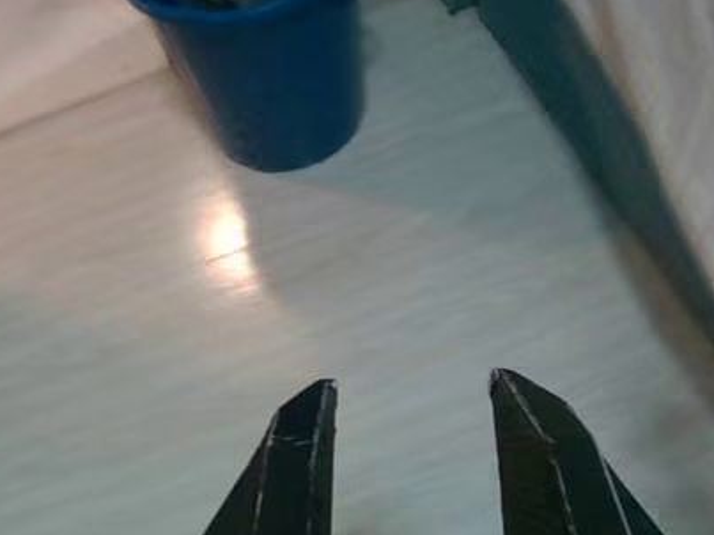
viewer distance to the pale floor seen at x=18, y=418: 0.84 m
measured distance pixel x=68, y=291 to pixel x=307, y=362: 0.34 m
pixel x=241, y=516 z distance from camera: 0.08 m
